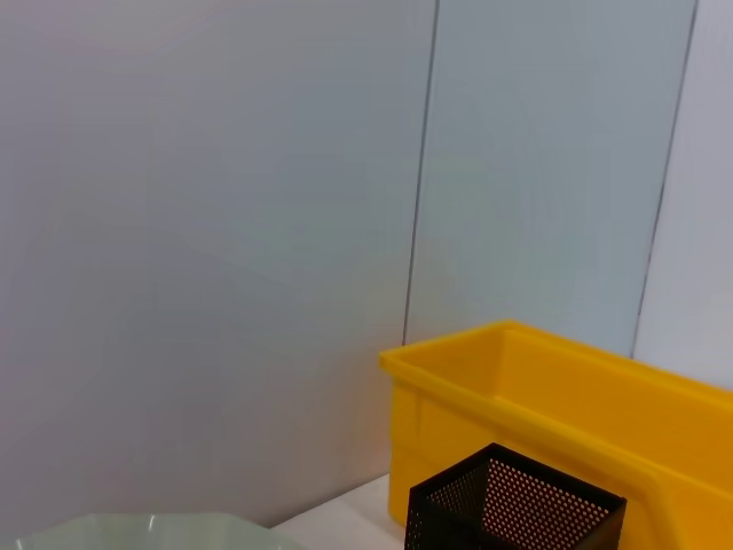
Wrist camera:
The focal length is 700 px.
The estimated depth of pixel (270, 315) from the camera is 43cm.
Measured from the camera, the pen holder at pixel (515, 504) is 36cm away.
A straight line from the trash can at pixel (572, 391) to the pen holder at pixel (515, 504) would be 17cm long.
